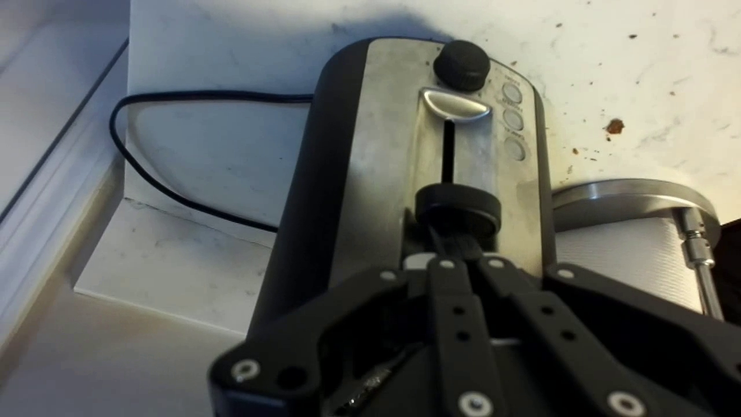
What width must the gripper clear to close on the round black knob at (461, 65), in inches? Around 1.1 inches across.
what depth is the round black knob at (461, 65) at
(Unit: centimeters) Looks like 21.5 centimeters.
